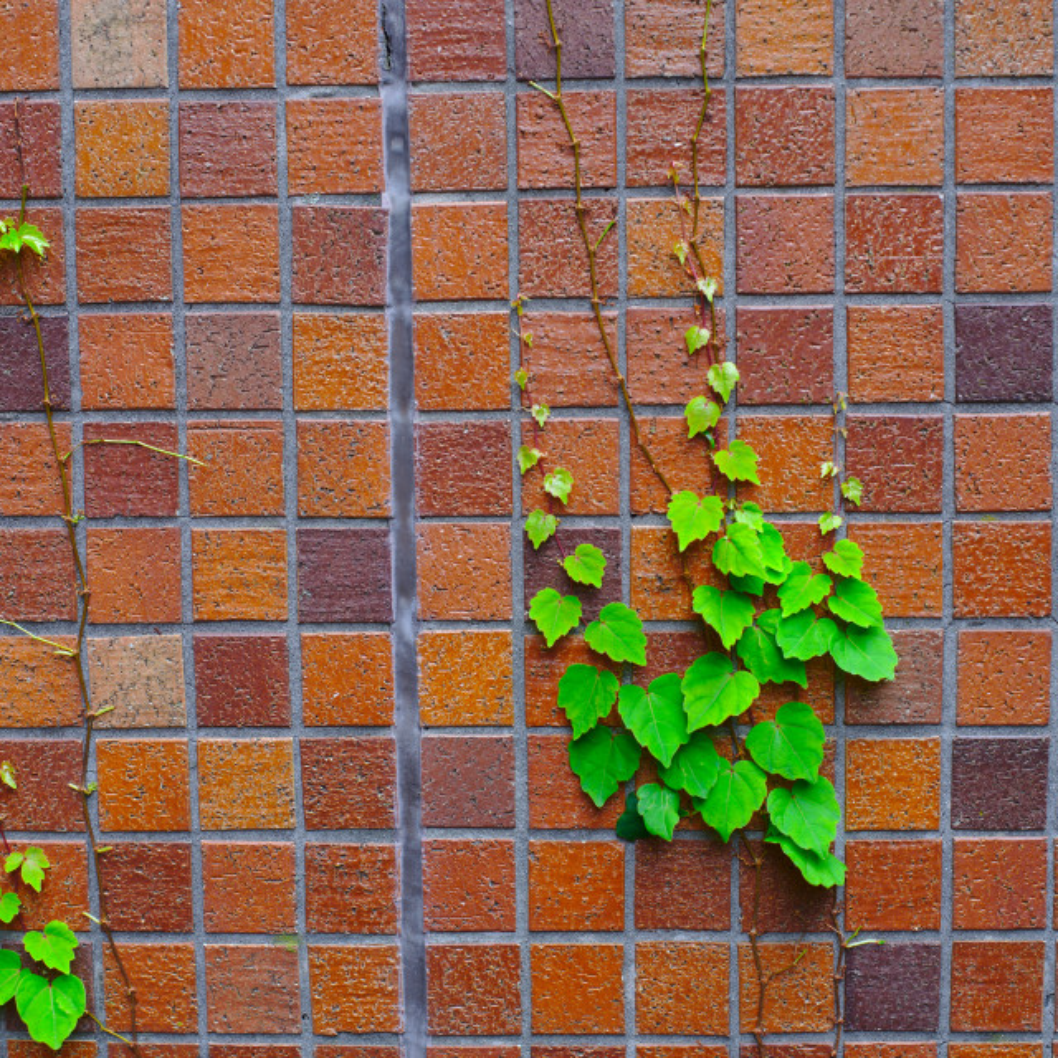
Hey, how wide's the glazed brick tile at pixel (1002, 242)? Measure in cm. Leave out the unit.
9.8

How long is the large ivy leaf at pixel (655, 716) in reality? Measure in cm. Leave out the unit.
8.8

